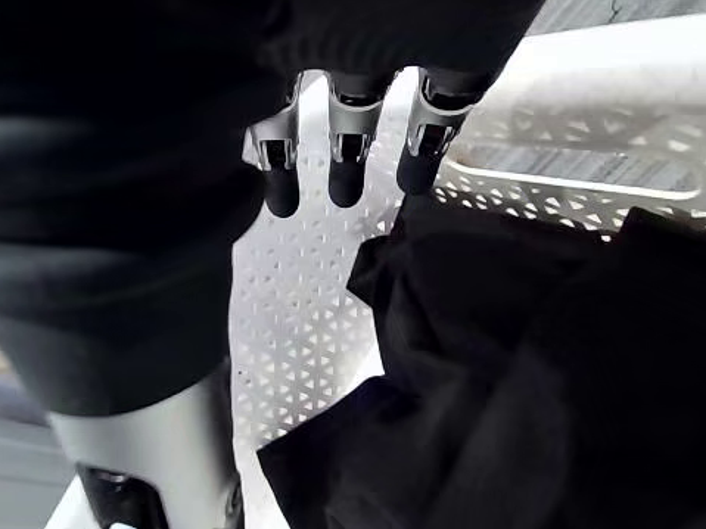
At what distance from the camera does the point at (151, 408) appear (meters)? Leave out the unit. 0.06
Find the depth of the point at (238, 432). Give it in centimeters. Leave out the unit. 30
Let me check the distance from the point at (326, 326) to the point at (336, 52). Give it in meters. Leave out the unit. 0.24
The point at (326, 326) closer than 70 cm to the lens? Yes.
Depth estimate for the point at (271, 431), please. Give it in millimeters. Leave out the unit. 311
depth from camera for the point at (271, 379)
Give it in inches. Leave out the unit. 12
